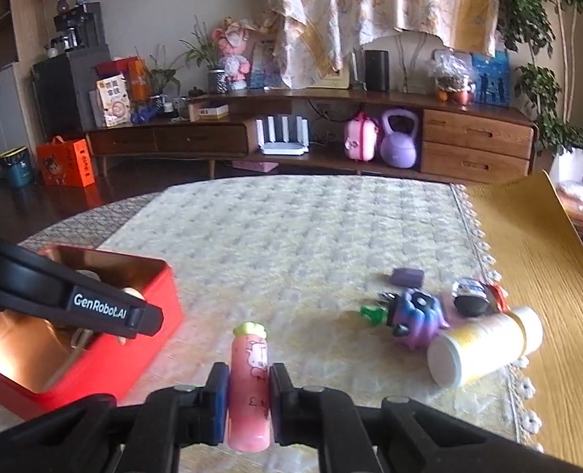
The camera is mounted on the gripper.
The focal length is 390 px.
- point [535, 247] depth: 47.4 cm
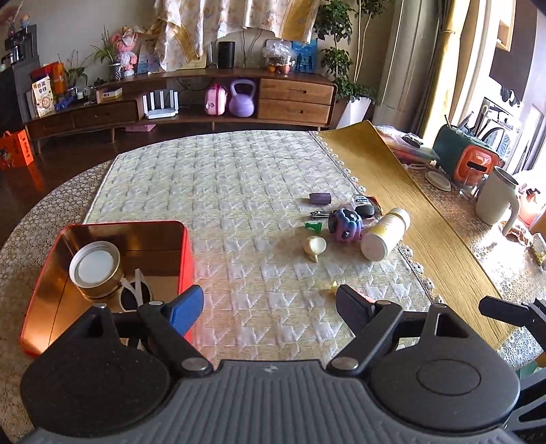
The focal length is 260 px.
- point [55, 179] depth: 123.5 cm
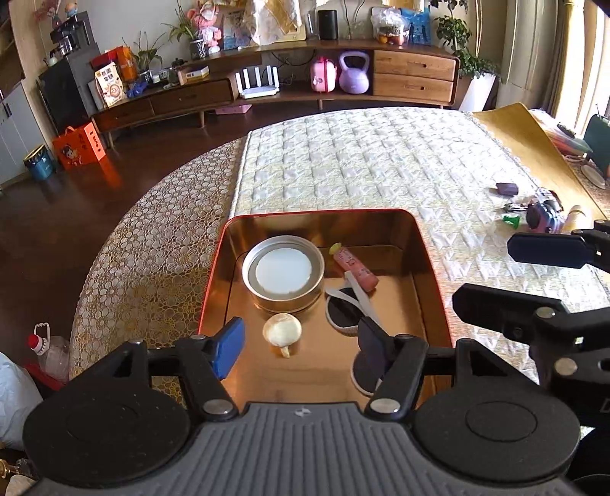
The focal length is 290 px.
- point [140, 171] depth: 145.4 cm
